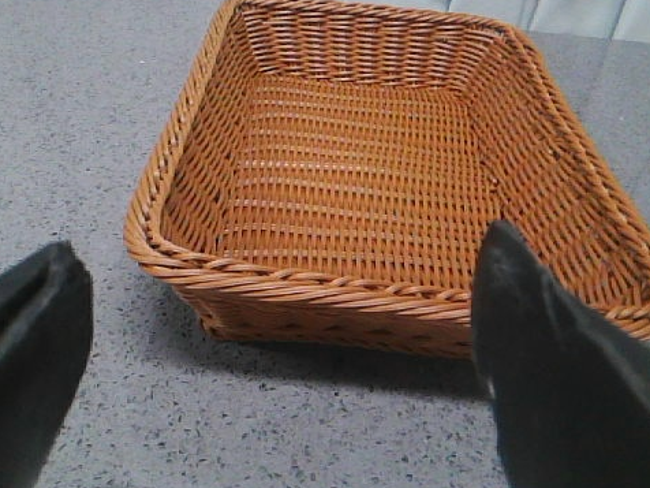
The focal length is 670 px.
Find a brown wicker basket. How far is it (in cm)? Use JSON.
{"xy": [342, 152], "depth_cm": 45.9}
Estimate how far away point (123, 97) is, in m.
0.516
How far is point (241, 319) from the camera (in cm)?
30.0
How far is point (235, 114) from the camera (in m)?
0.463
